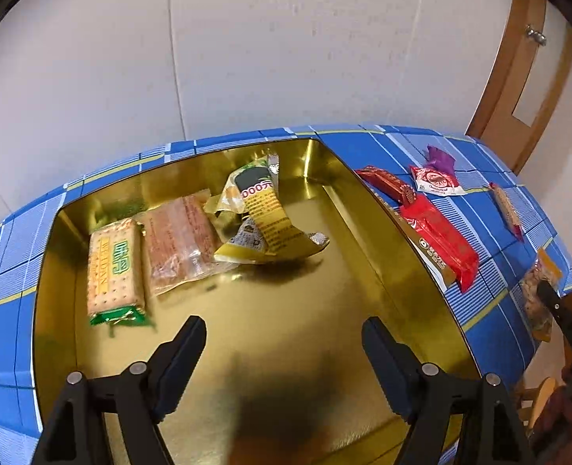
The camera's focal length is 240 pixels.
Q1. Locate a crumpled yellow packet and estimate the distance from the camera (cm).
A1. <264, 218>, 17.2 cm

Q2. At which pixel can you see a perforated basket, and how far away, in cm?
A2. I don't see a perforated basket.

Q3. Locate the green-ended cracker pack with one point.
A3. <114, 268>

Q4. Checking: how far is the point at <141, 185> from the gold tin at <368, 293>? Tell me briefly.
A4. The 3D distance between the point at <141, 185> and the gold tin at <368, 293> comes to 22.3 cm.

